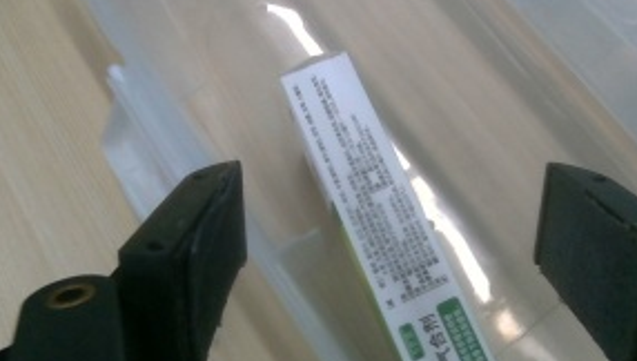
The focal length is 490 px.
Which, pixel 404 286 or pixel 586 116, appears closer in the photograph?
pixel 404 286

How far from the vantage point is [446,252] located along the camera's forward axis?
25.2cm

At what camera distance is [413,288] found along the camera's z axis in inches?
6.16

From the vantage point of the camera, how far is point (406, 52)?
0.913 ft

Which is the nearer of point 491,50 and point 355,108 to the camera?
point 355,108

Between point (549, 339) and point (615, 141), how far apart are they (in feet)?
0.378

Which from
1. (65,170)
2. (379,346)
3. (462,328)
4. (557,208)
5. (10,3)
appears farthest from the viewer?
(10,3)

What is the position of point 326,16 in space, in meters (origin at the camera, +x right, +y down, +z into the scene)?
(0.005, -0.098, 0.287)

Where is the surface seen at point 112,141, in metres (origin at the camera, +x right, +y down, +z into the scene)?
(-0.090, -0.017, 0.217)

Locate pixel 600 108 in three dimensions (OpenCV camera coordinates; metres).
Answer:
(0.160, -0.041, 0.264)

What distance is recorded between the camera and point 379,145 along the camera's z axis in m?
0.168

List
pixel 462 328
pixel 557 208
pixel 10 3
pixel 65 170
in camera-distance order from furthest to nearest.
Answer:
pixel 10 3 > pixel 65 170 > pixel 462 328 > pixel 557 208

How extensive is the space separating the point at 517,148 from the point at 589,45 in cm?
8.0

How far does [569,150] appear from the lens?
0.852ft

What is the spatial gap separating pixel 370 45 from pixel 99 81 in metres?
0.159

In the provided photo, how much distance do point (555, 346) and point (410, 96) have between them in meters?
0.150

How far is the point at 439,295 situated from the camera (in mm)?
156

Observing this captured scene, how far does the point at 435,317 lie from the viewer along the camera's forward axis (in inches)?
6.07

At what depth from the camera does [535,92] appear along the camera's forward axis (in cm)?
26.8

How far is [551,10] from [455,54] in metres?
0.067

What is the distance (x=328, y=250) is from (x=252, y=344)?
0.060m

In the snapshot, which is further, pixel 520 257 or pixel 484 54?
pixel 484 54

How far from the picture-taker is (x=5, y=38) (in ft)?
0.973
